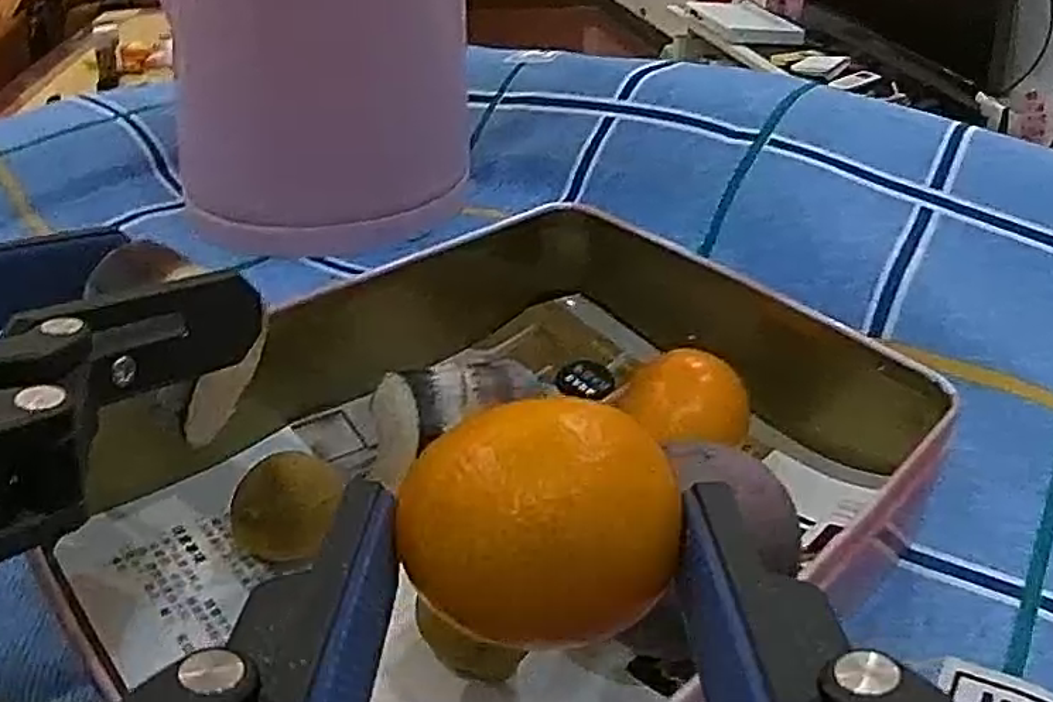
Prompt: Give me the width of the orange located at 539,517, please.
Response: 0.038 metres

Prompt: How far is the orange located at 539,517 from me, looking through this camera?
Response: 0.104 metres

